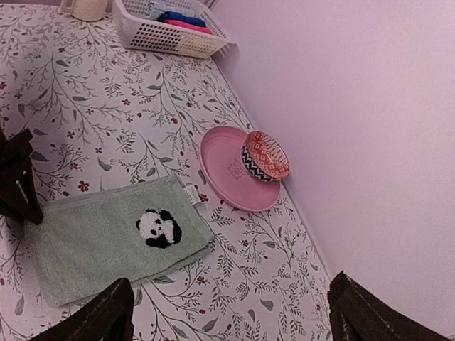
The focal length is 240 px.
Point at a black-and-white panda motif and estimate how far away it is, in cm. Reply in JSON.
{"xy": [160, 231], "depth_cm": 33.5}
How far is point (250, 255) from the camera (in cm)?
40.5
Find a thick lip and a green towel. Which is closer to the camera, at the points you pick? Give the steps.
Thick lip: pixel (249, 136), depth ≈ 49.0 cm
Green towel: pixel (87, 243), depth ≈ 26.4 cm
Comparison: 26.4 < 49.0
Closer: green towel
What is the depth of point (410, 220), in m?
0.368
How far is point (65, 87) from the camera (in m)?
0.359
